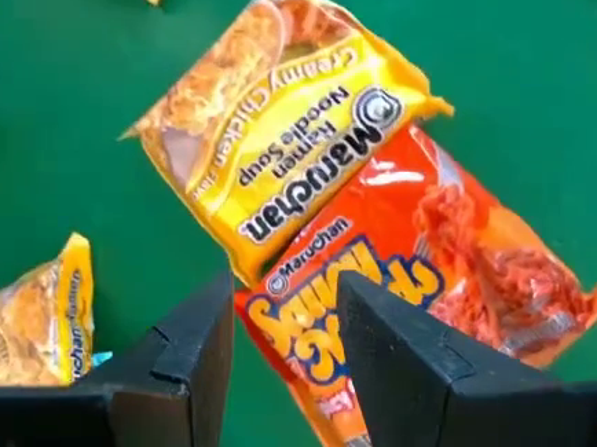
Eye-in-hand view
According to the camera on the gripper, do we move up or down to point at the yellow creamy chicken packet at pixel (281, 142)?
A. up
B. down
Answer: A
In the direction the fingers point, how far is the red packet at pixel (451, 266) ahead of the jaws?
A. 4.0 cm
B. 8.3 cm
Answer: B
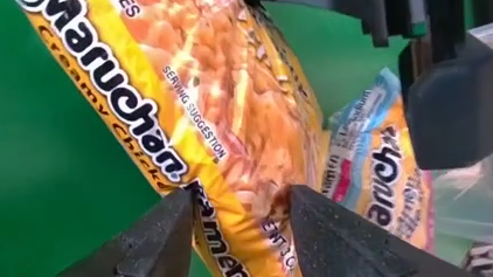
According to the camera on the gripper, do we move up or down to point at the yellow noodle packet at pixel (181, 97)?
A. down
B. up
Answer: B
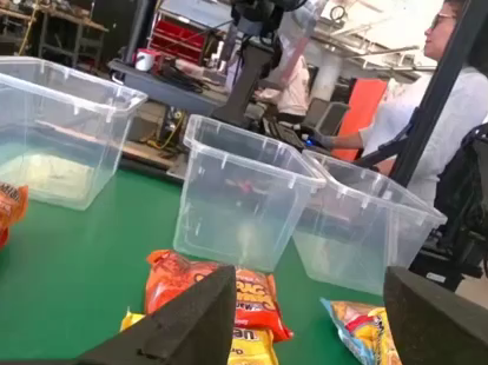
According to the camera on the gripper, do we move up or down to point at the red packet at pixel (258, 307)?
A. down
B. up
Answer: A
